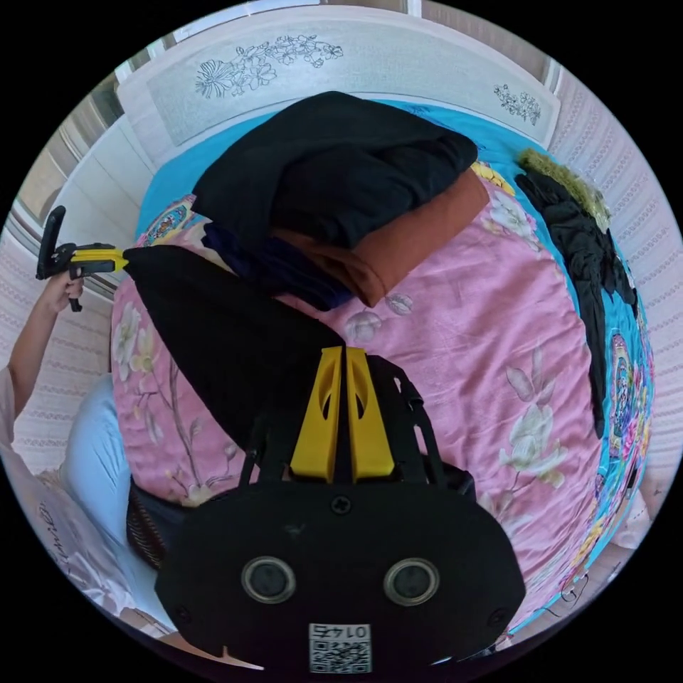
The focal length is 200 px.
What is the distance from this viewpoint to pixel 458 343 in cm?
19.0

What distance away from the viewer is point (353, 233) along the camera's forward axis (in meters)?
0.12

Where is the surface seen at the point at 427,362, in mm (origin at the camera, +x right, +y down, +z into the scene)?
(84, 13, 188)

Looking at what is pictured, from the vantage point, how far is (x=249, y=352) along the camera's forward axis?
187mm

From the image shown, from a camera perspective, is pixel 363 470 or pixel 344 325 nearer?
pixel 363 470

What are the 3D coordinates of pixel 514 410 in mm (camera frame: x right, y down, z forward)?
(198, 69, 172)

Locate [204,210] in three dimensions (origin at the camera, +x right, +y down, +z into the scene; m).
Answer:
(-0.176, -0.178, 0.182)

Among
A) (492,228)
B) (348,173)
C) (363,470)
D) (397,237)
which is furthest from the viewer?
(492,228)

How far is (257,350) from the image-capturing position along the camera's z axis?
0.19 metres

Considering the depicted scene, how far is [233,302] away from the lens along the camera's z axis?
0.649 feet

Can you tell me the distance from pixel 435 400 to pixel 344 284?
5.77 inches

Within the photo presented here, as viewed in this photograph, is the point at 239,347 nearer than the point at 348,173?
No

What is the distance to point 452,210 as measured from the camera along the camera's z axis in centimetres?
17.7

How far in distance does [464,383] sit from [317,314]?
0.17m

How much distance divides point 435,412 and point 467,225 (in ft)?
0.79

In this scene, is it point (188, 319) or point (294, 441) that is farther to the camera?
point (188, 319)

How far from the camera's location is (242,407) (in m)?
0.18

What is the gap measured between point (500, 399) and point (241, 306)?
0.991 ft

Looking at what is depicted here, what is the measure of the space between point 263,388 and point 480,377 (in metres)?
0.22

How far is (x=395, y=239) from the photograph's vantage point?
156mm

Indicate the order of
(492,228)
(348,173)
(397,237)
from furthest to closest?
(492,228) > (397,237) > (348,173)

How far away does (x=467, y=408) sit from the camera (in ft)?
0.59

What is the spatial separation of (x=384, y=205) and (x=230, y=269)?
0.656ft
